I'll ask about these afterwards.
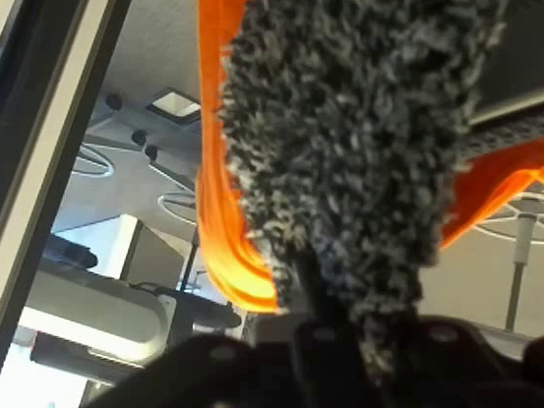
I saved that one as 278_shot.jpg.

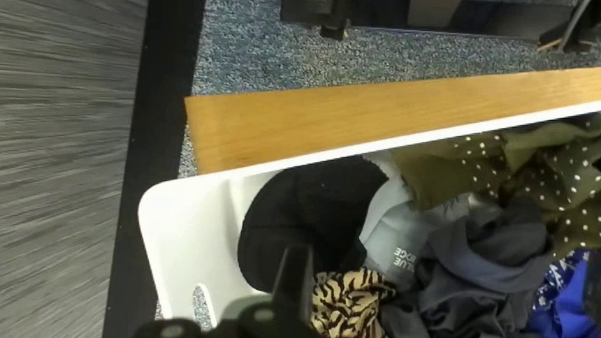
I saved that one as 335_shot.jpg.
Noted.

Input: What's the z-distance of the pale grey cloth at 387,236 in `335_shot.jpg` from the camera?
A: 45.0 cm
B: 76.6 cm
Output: A
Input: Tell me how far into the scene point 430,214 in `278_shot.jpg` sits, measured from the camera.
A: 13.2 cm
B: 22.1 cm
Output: A
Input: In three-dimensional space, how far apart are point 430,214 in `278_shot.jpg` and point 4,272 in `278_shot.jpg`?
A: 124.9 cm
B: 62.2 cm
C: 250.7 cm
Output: B
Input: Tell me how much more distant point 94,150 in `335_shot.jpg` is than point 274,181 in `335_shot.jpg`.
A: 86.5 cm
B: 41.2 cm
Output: B
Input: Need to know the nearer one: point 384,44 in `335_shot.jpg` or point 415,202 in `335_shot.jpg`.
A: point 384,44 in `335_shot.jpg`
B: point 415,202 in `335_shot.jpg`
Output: B
